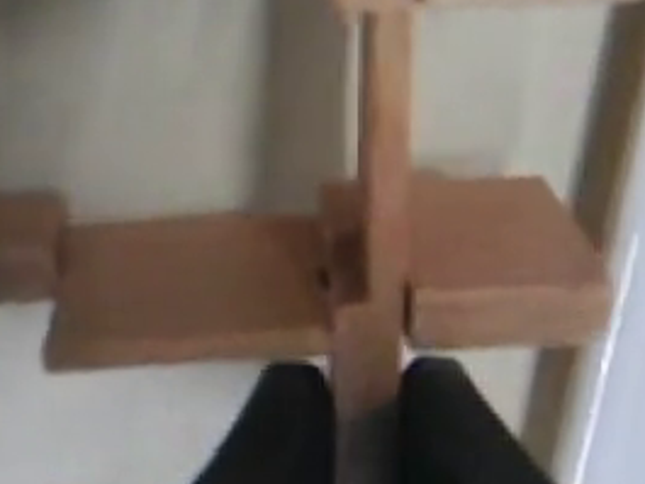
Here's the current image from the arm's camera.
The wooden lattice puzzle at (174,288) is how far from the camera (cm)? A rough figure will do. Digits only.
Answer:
12
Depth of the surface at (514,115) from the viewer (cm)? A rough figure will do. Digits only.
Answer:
14
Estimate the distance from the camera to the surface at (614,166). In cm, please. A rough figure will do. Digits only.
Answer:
14
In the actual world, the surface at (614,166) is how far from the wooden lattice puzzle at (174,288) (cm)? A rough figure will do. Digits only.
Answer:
6
